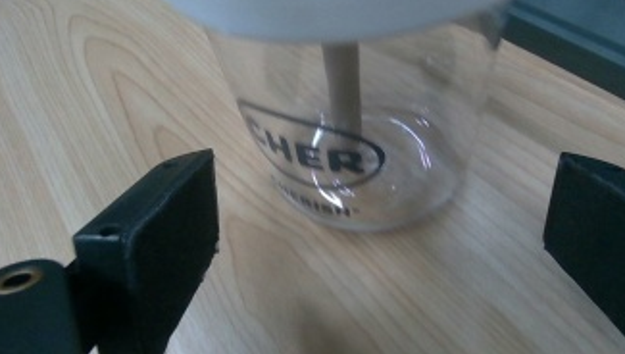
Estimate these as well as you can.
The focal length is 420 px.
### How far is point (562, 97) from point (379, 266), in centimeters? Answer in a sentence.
Between point (562, 97) and point (379, 266), the distance is 10.1 centimeters.

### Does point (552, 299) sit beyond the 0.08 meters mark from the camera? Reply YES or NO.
YES

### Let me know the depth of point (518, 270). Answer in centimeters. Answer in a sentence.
The distance between the lens and point (518, 270) is 12.3 centimeters.

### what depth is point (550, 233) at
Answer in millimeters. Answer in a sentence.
Relative to the camera, point (550, 233) sits at a depth of 90 millimeters.

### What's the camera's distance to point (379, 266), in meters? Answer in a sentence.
In camera coordinates, point (379, 266) has a depth of 0.131 meters.

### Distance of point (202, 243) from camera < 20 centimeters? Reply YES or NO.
YES

